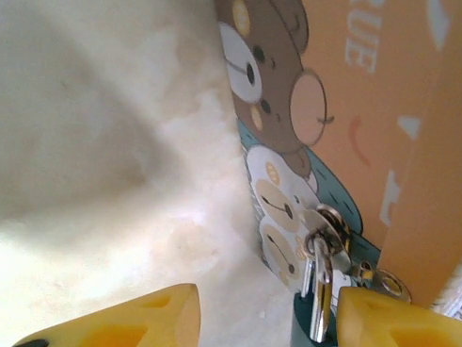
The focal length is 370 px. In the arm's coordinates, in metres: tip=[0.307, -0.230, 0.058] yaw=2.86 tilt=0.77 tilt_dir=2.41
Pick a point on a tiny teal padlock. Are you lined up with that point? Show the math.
Tiny teal padlock: at (313, 342)
Where the gripper would land if lowered straight down: (177, 203)
Error right in the picture ~ 0.004 m
Error up in the picture ~ -0.006 m
Picture right, in the arm's axes = (cos(yaw), sin(yaw)) = (cos(2.86), sin(2.86)) = (-0.961, 0.278)
Picture up, in the arm's axes = (-sin(yaw), cos(yaw)) = (-0.278, -0.961)
Move = error right * picture right + error up * picture up = 0.004 * (-0.961, 0.278) + (-0.006) * (-0.278, -0.961) = (-0.002, 0.007) m
New position = tip + move = (0.307, -0.230) + (-0.002, 0.007) = (0.305, -0.223) m
Distance to move = sqrt((-0.002)**2 + 0.007**2) = 0.007 m
Lined up (within 0.02 m)? 0.007 < 0.02, so yes
